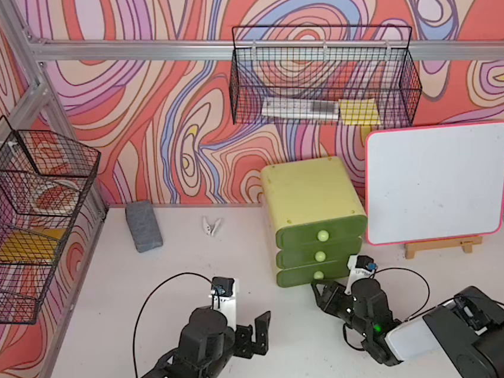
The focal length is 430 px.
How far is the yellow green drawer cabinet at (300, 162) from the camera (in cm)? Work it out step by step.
Opposite edges: (262, 168), (337, 156)
True size ~ 17.4 cm
Size in pixels = sqrt((337 - 262)**2 + (168 - 156)**2) = 76 px
Depth = focal length * true size / size in pixels = 430 * 17.4 / 76 = 98.4 cm
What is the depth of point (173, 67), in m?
0.960
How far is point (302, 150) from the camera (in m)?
1.129
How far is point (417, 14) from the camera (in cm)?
88.4
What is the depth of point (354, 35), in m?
0.914
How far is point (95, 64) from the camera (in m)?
0.946
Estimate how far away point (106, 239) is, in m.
1.184
